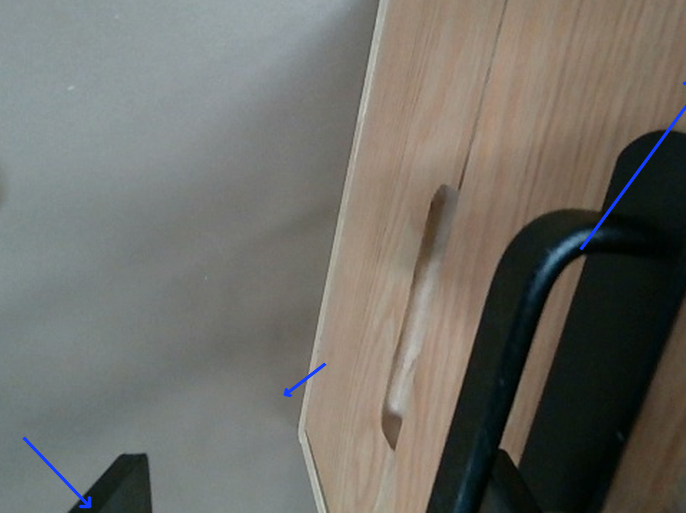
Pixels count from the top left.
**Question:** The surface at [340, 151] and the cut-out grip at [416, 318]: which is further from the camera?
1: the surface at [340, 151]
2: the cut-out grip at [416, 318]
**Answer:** 1

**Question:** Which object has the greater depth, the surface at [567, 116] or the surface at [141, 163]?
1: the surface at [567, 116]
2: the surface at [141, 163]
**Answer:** 2

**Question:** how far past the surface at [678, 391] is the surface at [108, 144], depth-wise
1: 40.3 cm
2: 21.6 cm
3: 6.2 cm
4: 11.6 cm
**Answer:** 2

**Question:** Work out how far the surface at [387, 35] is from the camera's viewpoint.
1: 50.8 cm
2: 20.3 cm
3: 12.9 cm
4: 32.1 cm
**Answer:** 4

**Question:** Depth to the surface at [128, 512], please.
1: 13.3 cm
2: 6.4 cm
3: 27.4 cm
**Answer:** 1

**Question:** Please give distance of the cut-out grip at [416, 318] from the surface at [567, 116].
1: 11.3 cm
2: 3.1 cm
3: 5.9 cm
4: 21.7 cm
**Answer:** 1

